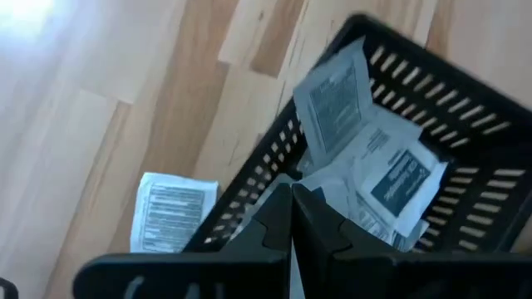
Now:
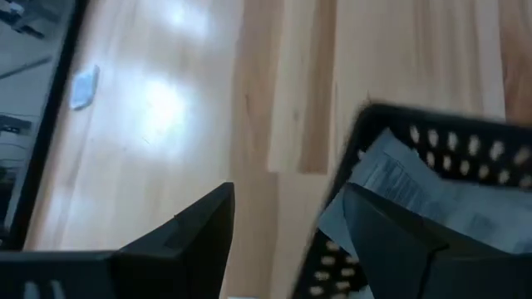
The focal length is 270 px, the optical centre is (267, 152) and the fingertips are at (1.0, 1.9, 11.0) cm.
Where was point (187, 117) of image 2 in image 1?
out of view
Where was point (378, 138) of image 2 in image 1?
[353, 43]
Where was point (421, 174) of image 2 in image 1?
[362, 87]
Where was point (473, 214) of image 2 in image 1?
[378, 129]
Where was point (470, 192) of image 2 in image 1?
[382, 113]
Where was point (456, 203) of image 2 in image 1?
[372, 118]
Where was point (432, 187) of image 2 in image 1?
[364, 101]
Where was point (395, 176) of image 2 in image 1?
[350, 80]
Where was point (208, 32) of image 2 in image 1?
out of view
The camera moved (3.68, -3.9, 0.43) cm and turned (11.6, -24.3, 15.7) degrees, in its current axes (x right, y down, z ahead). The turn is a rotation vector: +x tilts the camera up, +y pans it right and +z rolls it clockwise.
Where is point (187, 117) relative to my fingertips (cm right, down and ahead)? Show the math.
Same point in image 1: out of view, so can't triangulate
Depth ≈ 25.0 cm
Right of the camera = (x − centre x) × depth ÷ focal length = (187 − 267) × 25.0 ÷ 270 = -7.4 cm
Down from the camera = (y − centre y) × depth ÷ focal length = (117 − 152) × 25.0 ÷ 270 = -3.2 cm
From the fingertips = (right, down, depth) − fingertips = (-7.4, -3.2, 25.0) − (1.0, 1.9, 11.0) = (-8.4, -5.1, 14.0) cm
Is that point where the fingertips would close? no
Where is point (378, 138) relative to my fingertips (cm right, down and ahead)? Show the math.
Same point in image 1: (353, 43)
Lens distortion: small
Corrected for the turn = (353, 43) rotated by (-11.6, 24.3, -15.7) degrees = (459, 46)
Parallax in y = 46 − 138 = -92 px
Pixels from centre = 46 − 152 = -106 px
Depth = (focal length × move down − pixels from centre × move ahead) ÷ parallax = (270 × (-3.9) − (-106) × 0.43) ÷ (-92) = (-1053 − (-45.58)) ÷ (-92) = -1007.42 ÷ (-92) = 11.0 cm
Right of the camera = (x − centre x) × depth ÷ focal length = (378 − 267) × 11.0 ÷ 270 = 4.5 cm
Down from the camera = (y − centre y) × depth ÷ focal length = (138 − 152) × 11.0 ÷ 270 = -0.6 cm
From the fingertips = (right, down, depth) − fingertips = (4.5, -0.6, 11.0) − (1.0, 1.9, 11.0) = (3.5, -2.5, 0.0) cm
Is that point where the fingertips would close? no
